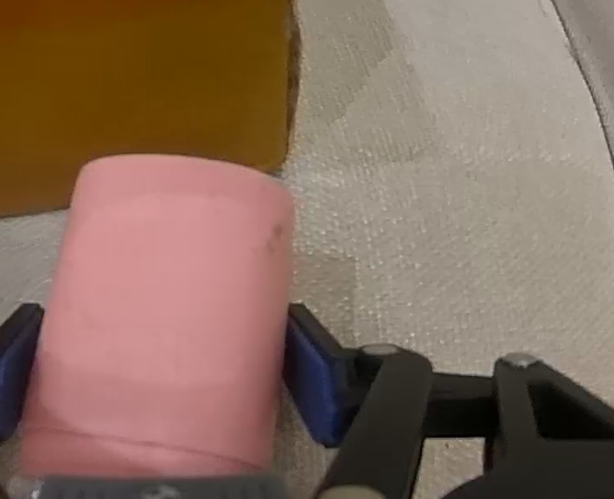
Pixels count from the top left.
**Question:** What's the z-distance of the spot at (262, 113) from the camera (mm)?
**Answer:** About 162 mm.

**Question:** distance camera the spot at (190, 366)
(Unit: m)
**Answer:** Depth: 0.105 m.

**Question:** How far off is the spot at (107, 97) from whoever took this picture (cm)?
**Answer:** Approximately 14.2 cm.

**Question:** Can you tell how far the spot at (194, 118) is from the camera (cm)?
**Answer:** It's 15.7 cm away.

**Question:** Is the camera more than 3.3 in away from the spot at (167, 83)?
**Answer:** yes

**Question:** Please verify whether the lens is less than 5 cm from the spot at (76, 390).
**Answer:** no

